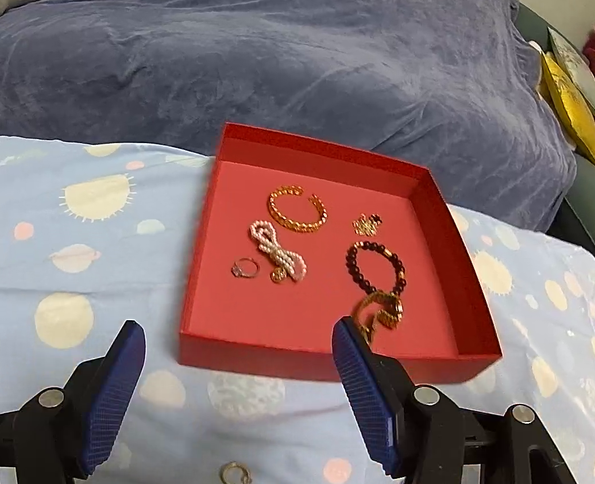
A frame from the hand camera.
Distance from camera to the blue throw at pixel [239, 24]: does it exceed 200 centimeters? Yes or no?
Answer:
no
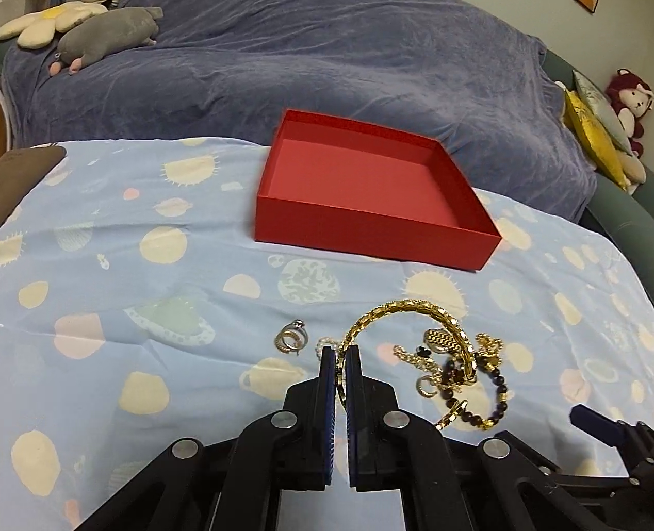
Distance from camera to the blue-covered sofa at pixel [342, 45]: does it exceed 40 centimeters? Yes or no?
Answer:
yes
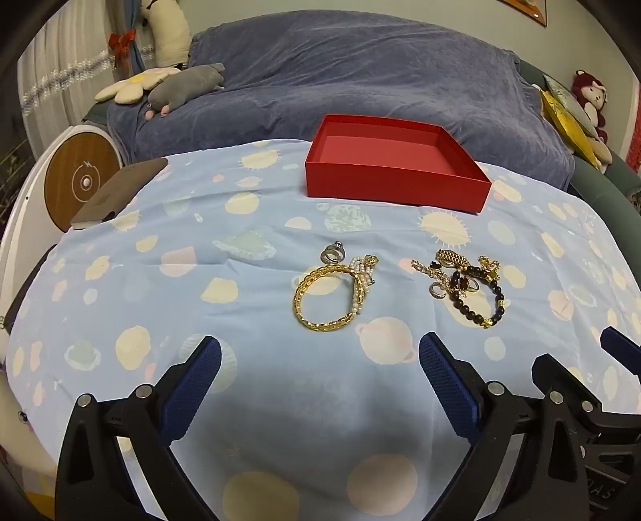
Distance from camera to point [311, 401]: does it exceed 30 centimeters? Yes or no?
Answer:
no
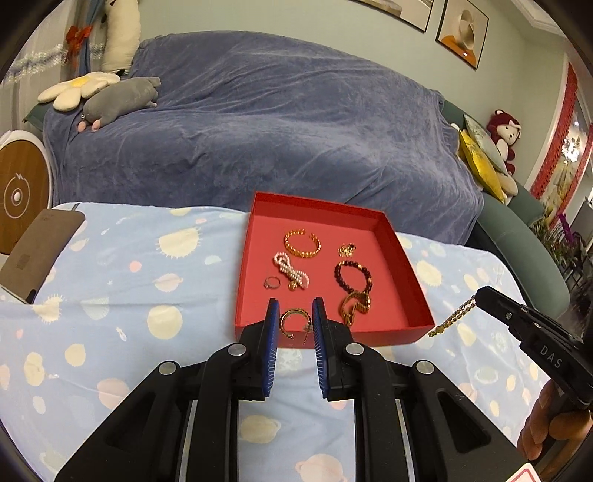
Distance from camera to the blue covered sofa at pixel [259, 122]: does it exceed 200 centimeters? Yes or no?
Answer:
no
